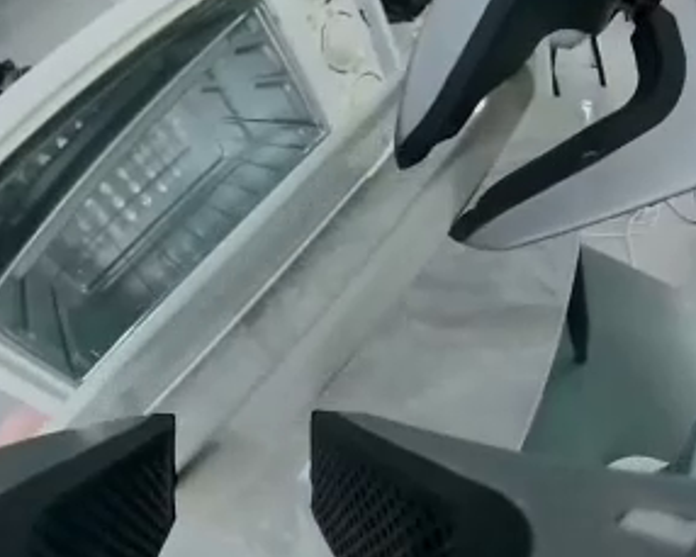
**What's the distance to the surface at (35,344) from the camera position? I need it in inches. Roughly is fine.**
The surface at (35,344) is at a depth of 8 in.

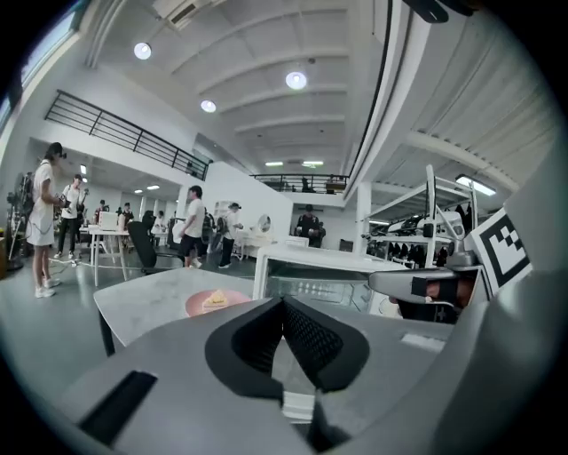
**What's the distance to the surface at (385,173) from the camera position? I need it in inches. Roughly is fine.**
The surface at (385,173) is at a depth of 96 in.

